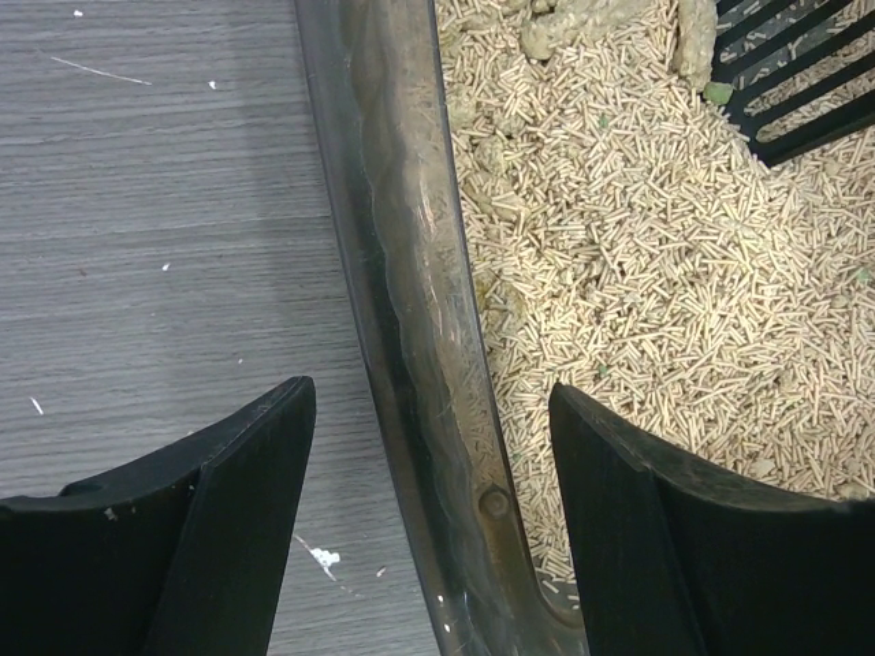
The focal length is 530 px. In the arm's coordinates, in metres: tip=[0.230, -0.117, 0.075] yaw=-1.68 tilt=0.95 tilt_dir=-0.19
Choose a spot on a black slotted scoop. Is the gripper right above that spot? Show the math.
Black slotted scoop: pixel (773, 41)
Where the gripper would land: (429, 391)
Gap right in the image: about 0.128 m
Gap up in the image: about 0.128 m
Image right, in the arm's axes = (cos(yaw), sin(yaw)) = (cos(-1.68), sin(-1.68)) = (-0.109, -0.994)
Image up, in the arm's axes = (-sin(yaw), cos(yaw)) = (0.994, -0.109)
Move = gap right * image right + gap up * image up = 0.128 * (-0.109, -0.994) + 0.128 * (0.994, -0.109) = (0.113, -0.141) m
New position = tip + move = (0.230, -0.117) + (0.113, -0.141) = (0.343, -0.258) m
Length of the move = sqrt(0.113^2 + (-0.141)^2) = 0.181 m
Lined up (within 0.02 m)? 0.181 >= 0.02, so no
